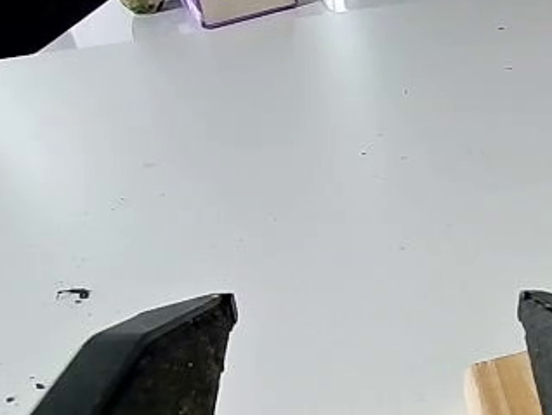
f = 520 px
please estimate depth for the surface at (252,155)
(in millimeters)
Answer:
321 millimeters
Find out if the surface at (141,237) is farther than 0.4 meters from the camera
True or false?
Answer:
False
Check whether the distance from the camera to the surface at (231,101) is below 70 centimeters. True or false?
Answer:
True
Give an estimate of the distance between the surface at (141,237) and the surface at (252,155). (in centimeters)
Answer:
8.5 centimeters
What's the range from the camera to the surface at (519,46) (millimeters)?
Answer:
375 millimeters
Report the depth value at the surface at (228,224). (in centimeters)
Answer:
26.5 centimeters
